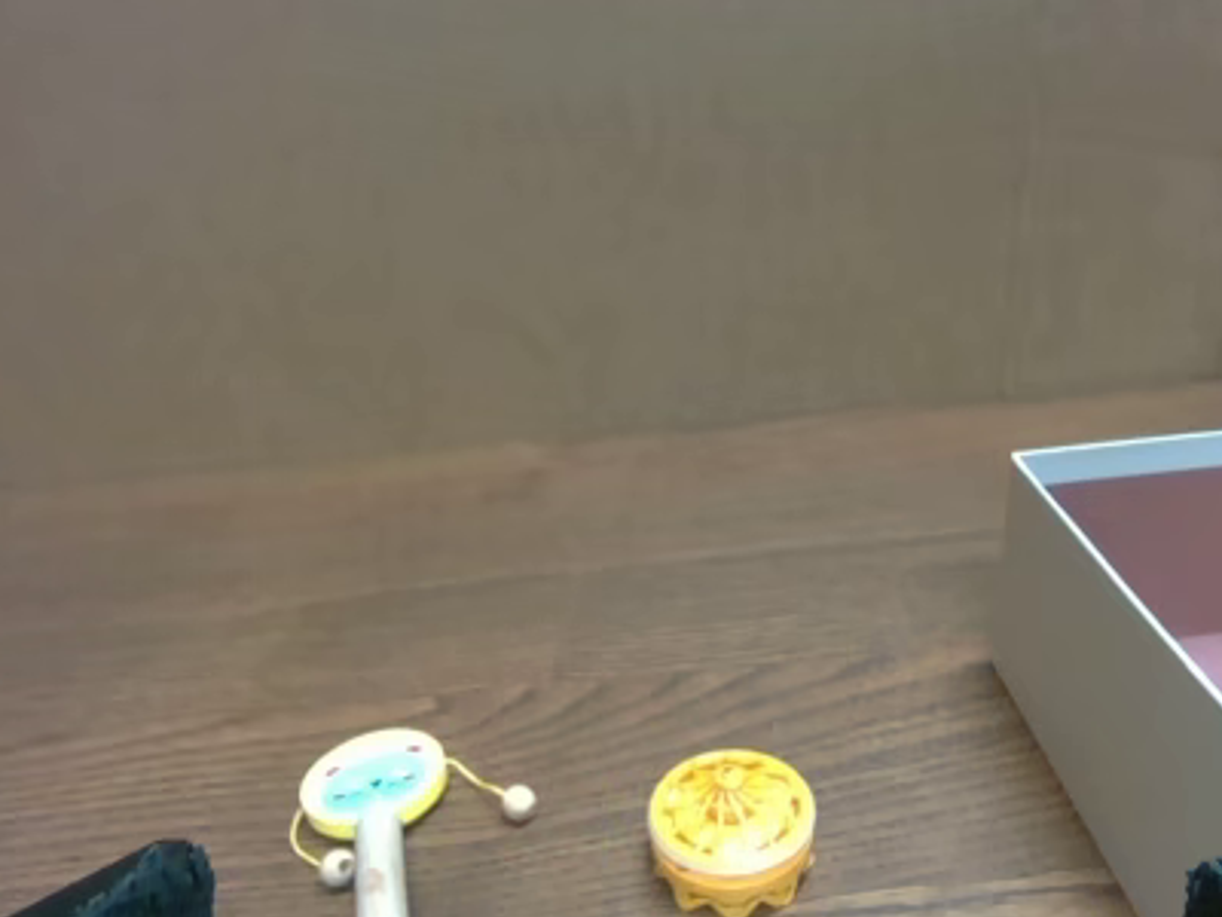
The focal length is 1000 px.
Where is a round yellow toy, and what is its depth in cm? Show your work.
Position in the image: (731, 814)
Opposite edges: (652, 835), (811, 835)
Size in the image = 811 − 652 = 159 px
Real size ≈ 4.8 cm
Depth = focal length × real size ÷ size in the image = 1000 × 4.8 ÷ 159 = 30.2 cm
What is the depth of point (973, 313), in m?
0.600
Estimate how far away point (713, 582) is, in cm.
46.3
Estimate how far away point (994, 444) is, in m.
0.573
